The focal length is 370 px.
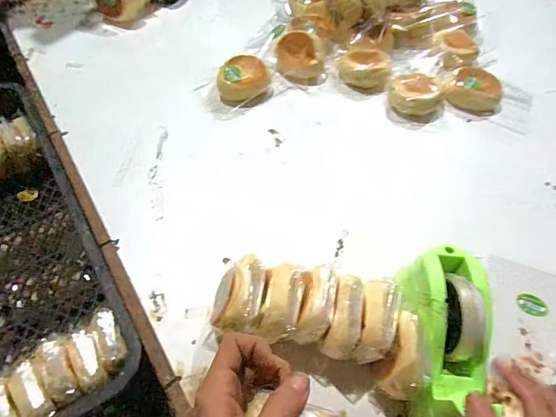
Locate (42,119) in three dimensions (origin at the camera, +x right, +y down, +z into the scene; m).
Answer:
(-0.401, -0.152, 0.636)

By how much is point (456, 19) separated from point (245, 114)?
0.53 metres

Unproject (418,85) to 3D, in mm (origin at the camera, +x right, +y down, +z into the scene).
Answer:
(247, -216, 655)

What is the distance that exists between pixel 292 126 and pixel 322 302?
0.35 meters

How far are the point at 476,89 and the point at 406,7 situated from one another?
226mm

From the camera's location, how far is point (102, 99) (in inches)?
27.23

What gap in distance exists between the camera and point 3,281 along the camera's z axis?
2.102 ft

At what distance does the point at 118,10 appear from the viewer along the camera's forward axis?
79.2cm

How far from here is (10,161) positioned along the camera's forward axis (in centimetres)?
68.9

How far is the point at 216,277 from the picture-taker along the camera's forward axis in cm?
50.9

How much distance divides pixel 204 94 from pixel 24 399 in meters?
0.53

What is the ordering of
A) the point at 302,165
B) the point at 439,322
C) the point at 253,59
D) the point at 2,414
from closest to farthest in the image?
the point at 439,322 → the point at 2,414 → the point at 302,165 → the point at 253,59

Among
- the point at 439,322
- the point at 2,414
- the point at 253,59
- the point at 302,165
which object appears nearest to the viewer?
the point at 439,322

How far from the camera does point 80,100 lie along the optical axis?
68.3cm

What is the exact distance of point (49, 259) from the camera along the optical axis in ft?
2.20

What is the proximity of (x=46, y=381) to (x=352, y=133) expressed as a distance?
0.58 metres

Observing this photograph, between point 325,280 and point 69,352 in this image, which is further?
point 69,352

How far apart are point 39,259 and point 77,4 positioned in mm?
575

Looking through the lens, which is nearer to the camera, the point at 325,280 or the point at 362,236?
the point at 325,280

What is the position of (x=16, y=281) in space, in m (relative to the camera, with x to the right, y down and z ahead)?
(-0.452, 0.127, 0.645)

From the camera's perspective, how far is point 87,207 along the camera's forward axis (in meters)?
0.56

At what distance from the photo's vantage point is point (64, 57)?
0.75m

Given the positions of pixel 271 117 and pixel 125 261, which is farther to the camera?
pixel 271 117
